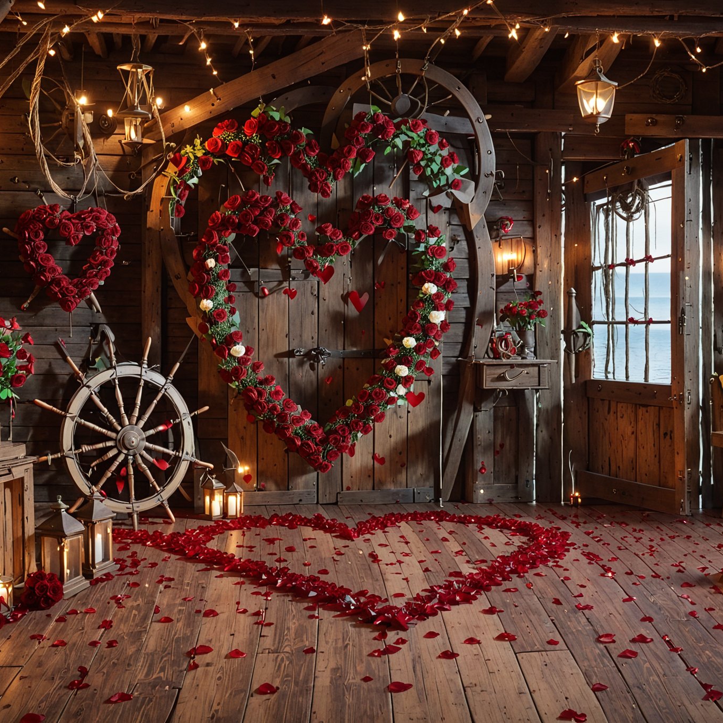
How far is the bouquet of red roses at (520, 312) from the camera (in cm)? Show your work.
Endpoints: (498, 320), (543, 300)
Actual size ≈ 31.8 cm
Size in pixels = √((543 - 498)² + (320 - 300)²) = 49 px
Focal length ≈ 860 px
Distance from the camera = focal length · actual size / size in pixels = 860 · 31.8 / 49 = 558.1 cm
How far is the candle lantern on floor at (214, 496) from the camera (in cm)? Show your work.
Endpoints: (213, 476), (210, 518)
Actual size ≈ 25.8 cm
Size in pixels = √((213 - 210)² + (518 - 476)²) = 42 px
Distance from the camera = focal length · actual size / size in pixels = 860 · 25.8 / 42 = 528.3 cm
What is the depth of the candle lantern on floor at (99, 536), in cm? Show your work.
Endpoints: (92, 496), (102, 574)
Actual size ≈ 36.7 cm
Size in pixels = √((102 - 92)² + (574 - 496)²) = 79 px
Distance from the camera = focal length · actual size / size in pixels = 860 · 36.7 / 79 = 399.5 cm
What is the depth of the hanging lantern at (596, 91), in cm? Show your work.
Endpoints: (596, 57), (596, 134)
Actual size ≈ 40.3 cm
Size in pixels = 134 - 57 = 77 px
Distance from the camera = focal length · actual size / size in pixels = 860 · 40.3 / 77 = 450.1 cm
